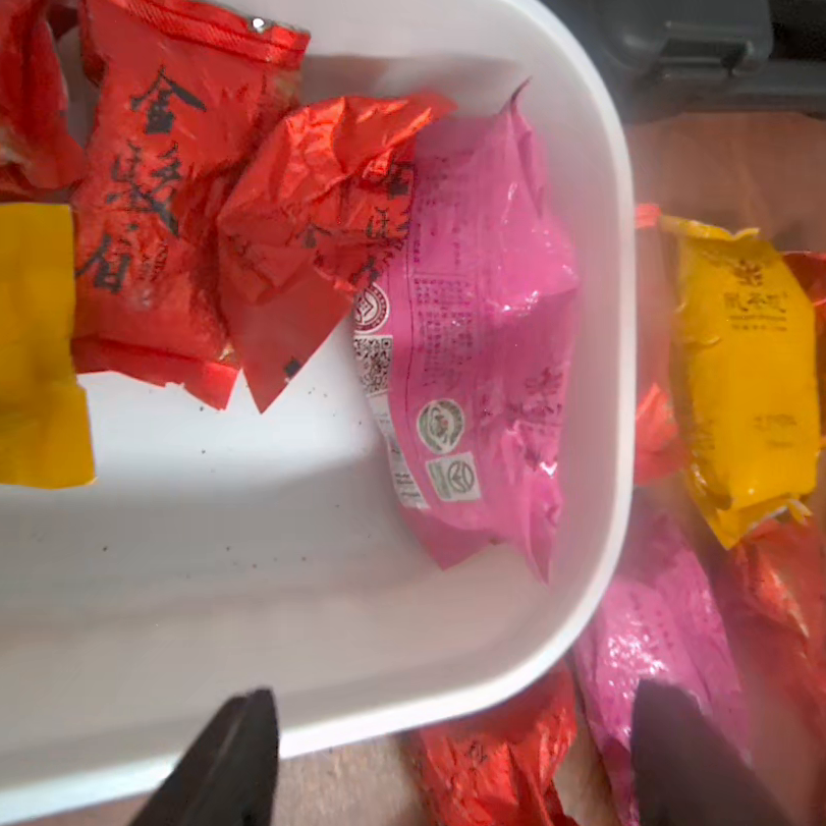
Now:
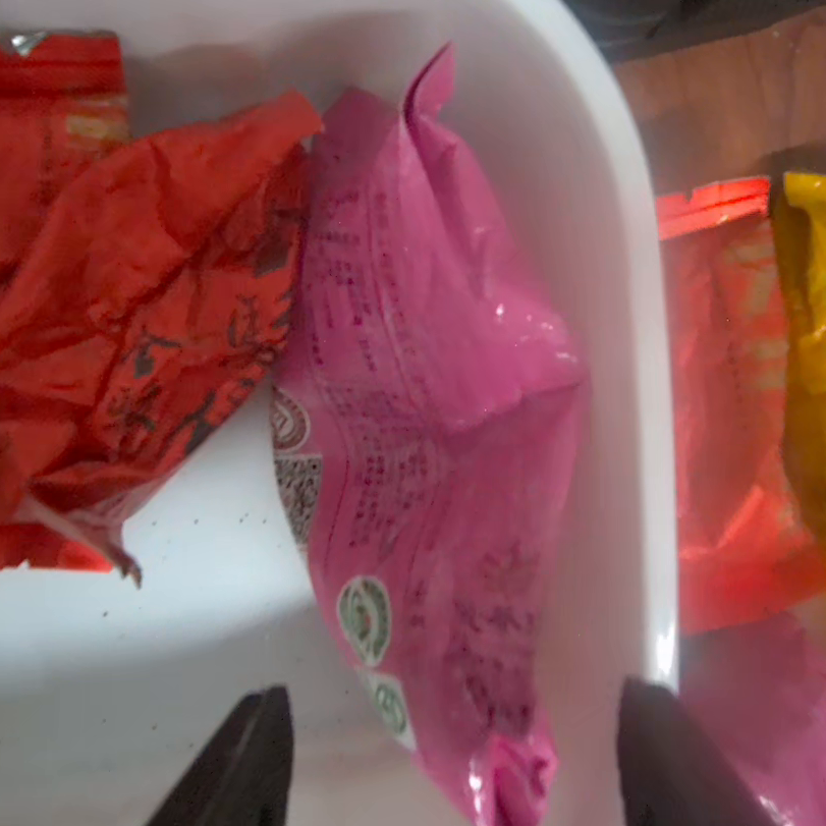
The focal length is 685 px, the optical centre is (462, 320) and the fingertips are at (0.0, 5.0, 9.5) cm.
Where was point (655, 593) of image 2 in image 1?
[622, 403]
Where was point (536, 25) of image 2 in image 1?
[575, 77]
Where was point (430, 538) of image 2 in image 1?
[486, 372]
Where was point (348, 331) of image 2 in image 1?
[447, 237]
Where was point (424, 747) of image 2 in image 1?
[487, 492]
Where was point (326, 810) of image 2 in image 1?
[359, 609]
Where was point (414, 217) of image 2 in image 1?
[509, 166]
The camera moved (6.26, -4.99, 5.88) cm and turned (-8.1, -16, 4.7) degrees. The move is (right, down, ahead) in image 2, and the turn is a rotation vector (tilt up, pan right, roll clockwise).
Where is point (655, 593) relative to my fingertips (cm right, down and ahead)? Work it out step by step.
In image 1: (622, 403)
Lens distortion: small
Without the rotation = (622, 403) rotated by (8.1, 16, -4.7) degrees = (845, 286)
Disparity in y = 286 - 593 = -307 px
Pixels from centre = 286 - 320 = -34 px
Depth = (focal length * move down - pixels from centre * move ahead) / disparity = (685 * (-4.99) - (-34) * 5.88) / (-307) = (-3418.15 - (-199.92)) / (-307) = -3218.23 / (-307) = 10.5 cm
Right of the camera ≈ 3.0 cm
Down from the camera ≈ 3.9 cm
From the fingertips = (right, down, depth) - fingertips = (3.0, 3.9, 10.5) - (0.0, 5.0, 9.5) = (3.0, -1.1, 1.0) cm
Between the fingers? maybe
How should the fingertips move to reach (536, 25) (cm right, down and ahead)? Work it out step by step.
In image 1: (575, 77)
Lens distortion: small
Without the rotation = (575, 77) rotated by (8.1, 16, -4.7) degrees = (774, -87)
Disparity in x = 774 - 536 = 238 px
Pixels from centre = 774 - 462 = 312 px
Depth = (focal length * move right - pixels from centre * move ahead) / disparity = (685 * 6.26 - 312 * 5.88) / 238 = (4288.1 - 1834.56) / 238 = 2453.54 / 238 = 10.3 cm
Right of the camera ≈ 1.1 cm
Down from the camera ≈ -4.2 cm
From the fingertips = (right, down, depth) - fingertips = (1.1, -4.2, 10.3) - (0.0, 5.0, 9.5) = (1.1, -9.2, 0.8) cm
Between the fingers? no
